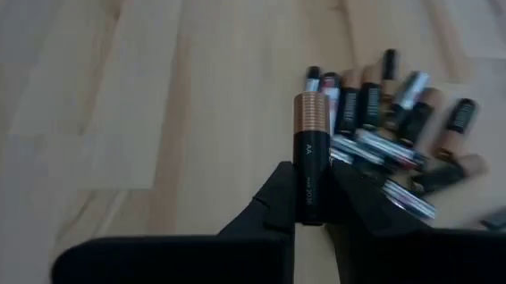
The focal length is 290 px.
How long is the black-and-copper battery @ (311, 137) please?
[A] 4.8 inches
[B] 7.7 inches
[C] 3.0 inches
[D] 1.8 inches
D
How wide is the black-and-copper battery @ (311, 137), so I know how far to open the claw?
0.5 inches
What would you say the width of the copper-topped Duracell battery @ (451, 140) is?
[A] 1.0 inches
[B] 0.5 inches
B
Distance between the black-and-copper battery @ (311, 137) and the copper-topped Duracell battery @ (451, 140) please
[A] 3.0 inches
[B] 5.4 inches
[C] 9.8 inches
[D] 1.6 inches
B
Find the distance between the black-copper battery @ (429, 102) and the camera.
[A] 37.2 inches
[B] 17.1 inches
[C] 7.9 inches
C
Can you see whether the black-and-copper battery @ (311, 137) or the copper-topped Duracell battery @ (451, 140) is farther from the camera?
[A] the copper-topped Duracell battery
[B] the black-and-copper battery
A
